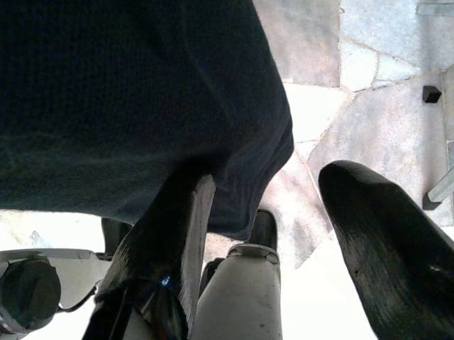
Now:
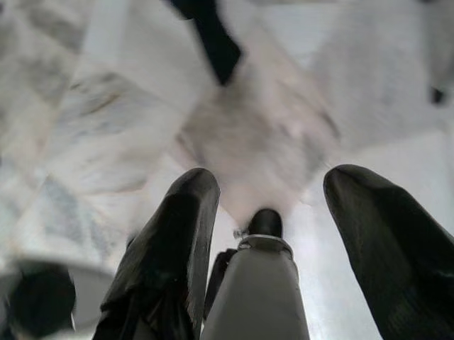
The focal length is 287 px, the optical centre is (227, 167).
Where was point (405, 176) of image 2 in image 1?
hidden
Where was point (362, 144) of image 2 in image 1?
hidden
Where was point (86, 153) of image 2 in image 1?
hidden
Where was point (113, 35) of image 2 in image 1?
hidden
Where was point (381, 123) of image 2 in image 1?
hidden
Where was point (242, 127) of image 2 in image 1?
hidden
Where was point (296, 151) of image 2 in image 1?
[287, 238]
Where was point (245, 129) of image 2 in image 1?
hidden
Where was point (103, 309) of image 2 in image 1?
on the gripper
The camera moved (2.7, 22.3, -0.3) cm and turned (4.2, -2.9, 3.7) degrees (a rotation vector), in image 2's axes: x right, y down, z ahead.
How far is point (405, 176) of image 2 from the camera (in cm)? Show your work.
In image 1: hidden, so can't triangulate
Depth by eye: about 56.8 cm
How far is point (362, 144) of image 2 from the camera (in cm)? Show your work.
In image 1: hidden, so can't triangulate
Depth by eye: about 58.4 cm
